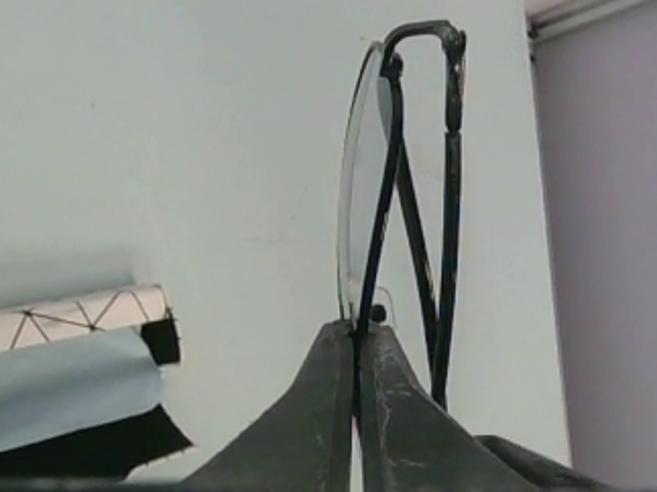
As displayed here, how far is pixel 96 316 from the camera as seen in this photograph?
17.63 inches

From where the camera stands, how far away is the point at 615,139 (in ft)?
2.821

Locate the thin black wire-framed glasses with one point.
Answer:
(365,204)

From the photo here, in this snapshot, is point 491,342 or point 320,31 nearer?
point 320,31

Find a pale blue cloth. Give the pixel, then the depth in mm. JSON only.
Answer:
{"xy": [17, 395], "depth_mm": 434}

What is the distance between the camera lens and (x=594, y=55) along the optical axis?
2.894 ft

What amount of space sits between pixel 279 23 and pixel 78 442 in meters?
0.338

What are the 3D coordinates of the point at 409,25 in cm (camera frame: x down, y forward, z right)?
(-19.8, 70.7, 7.3)

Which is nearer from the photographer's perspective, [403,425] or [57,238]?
[403,425]

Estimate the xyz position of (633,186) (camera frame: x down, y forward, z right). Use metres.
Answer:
(-0.065, 0.841, 0.330)

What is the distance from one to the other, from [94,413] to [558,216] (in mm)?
606

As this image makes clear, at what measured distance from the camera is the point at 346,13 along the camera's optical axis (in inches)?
26.11

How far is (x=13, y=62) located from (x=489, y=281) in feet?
1.519

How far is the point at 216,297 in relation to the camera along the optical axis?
533mm

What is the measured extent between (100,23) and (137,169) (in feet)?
0.310

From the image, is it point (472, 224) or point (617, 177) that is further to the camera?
point (617, 177)

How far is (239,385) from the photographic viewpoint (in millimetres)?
534

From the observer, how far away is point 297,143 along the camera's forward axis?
603mm

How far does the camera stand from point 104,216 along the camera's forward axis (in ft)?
1.593
